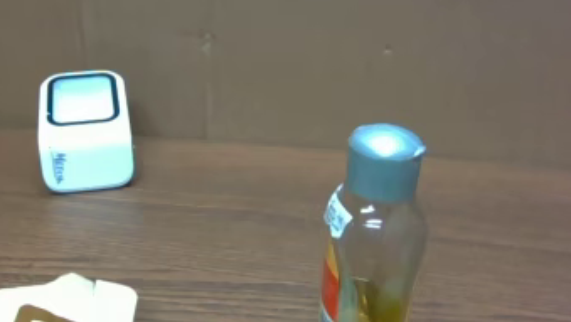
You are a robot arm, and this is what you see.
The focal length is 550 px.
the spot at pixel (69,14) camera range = 605 millimetres
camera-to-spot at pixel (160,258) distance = 428 millimetres
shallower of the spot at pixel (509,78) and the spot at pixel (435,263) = The spot at pixel (435,263)
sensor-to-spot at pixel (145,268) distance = 415 millimetres
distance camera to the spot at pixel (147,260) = 424 millimetres
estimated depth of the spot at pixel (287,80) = 610 millimetres
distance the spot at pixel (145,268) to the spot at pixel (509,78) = 405 millimetres
